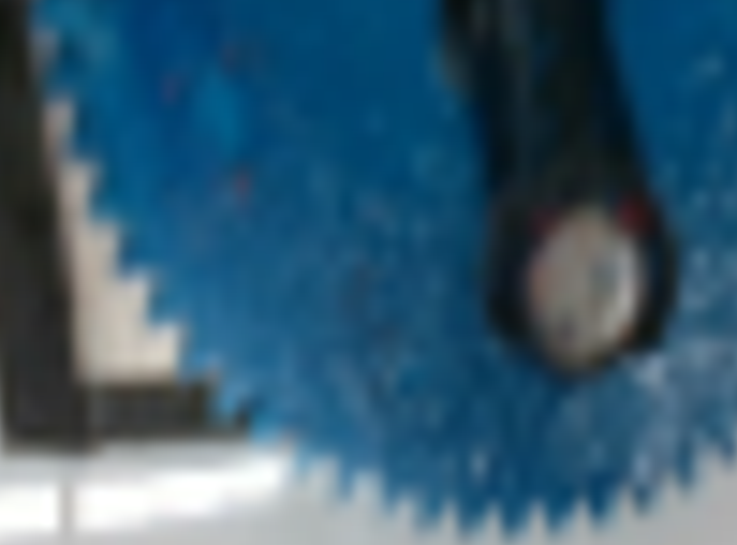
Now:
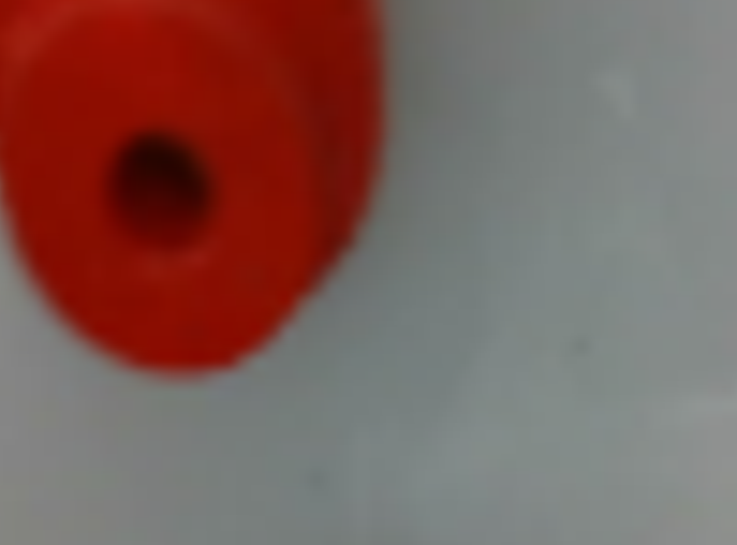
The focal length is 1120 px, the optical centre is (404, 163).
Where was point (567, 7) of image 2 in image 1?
out of view
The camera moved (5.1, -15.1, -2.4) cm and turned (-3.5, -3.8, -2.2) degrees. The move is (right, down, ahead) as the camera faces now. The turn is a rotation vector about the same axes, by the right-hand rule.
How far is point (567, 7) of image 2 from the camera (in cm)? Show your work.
Match in image 1: out of view, so can't triangulate
Depth by eye ≈ 25.8 cm
